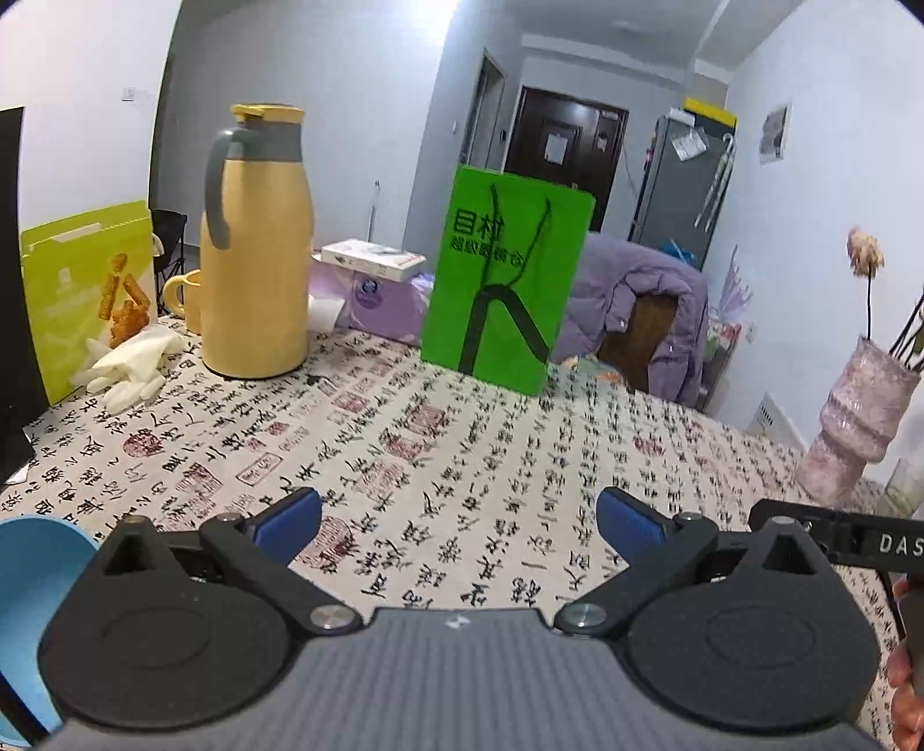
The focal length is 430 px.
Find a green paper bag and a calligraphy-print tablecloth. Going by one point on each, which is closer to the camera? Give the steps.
Green paper bag: at (502, 283), depth ≈ 52.7 cm
Calligraphy-print tablecloth: at (462, 438), depth ≈ 45.6 cm
Compare the depths: 45.6 < 52.7
Answer: calligraphy-print tablecloth
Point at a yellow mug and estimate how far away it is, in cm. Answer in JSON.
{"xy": [184, 297], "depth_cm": 52.8}
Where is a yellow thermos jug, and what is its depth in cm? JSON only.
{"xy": [254, 254], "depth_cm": 40.1}
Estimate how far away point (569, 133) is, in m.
3.98
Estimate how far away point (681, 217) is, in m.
2.52
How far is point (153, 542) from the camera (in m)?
0.07
